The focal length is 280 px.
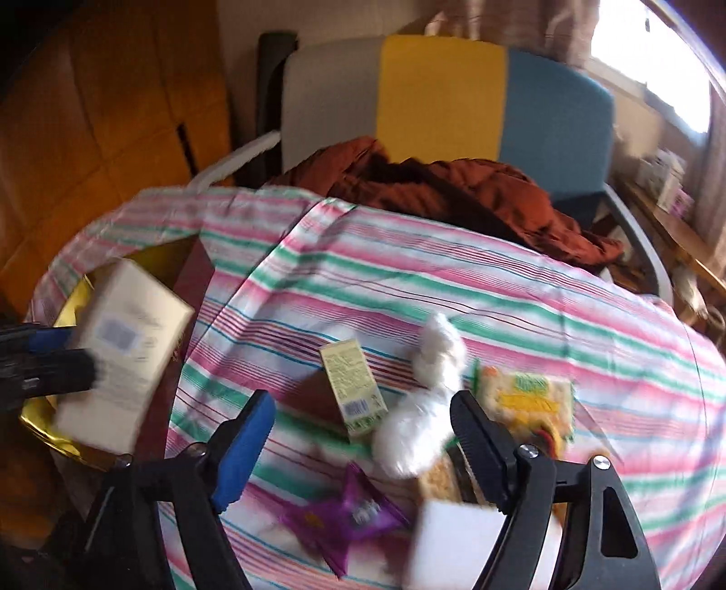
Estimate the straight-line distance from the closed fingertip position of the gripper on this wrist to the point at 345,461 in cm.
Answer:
8.7

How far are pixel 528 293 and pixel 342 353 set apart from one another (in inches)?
8.88

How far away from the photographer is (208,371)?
23.9 cm

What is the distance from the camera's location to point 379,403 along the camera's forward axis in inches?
7.09

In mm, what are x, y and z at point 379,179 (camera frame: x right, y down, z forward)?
(34, -266, 488)

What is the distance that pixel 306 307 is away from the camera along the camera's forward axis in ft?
0.897

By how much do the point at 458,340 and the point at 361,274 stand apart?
13.4cm

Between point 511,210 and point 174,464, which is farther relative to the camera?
point 511,210

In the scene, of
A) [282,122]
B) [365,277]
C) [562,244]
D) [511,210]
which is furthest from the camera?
[282,122]

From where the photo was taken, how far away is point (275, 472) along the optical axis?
0.176 metres

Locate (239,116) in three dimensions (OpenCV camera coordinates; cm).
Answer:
(-62.8, -103.9, 106.1)

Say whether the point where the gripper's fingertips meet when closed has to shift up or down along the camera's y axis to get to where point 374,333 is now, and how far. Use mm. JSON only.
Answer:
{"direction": "up", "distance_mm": 22}

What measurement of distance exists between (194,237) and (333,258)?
17.3 cm

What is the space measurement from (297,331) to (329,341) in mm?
33

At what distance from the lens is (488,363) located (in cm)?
23.1

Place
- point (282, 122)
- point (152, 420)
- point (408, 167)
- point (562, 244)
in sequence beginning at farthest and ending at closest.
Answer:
point (282, 122) → point (408, 167) → point (562, 244) → point (152, 420)

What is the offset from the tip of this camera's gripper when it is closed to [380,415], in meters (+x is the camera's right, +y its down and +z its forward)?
(0.011, 0.028, 0.045)

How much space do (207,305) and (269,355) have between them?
0.369 ft

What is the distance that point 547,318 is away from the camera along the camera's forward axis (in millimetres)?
257

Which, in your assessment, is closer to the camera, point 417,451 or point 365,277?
point 417,451

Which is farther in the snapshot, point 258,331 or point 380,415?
point 258,331

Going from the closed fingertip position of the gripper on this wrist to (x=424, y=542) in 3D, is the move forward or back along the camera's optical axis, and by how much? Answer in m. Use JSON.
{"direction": "back", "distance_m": 0.023}

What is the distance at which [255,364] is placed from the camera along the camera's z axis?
234mm

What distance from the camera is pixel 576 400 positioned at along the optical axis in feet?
0.652

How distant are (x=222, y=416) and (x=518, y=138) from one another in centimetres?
91.3

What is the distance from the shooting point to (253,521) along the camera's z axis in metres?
0.150

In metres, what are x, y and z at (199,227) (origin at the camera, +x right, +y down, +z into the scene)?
(-0.276, -0.153, 0.400)
